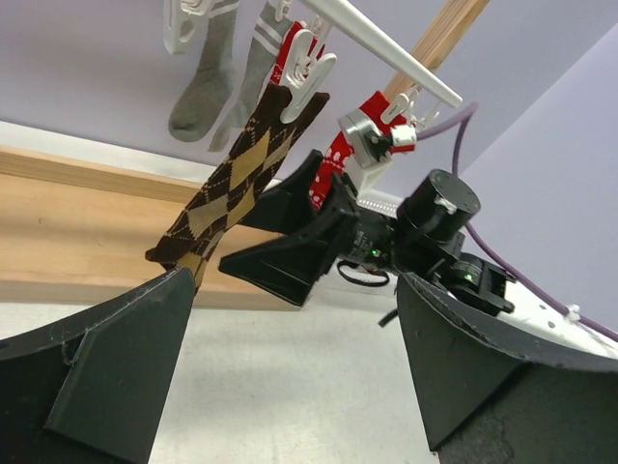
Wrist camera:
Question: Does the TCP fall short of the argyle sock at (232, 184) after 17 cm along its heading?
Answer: No.

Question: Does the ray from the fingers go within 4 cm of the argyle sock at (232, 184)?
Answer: No.

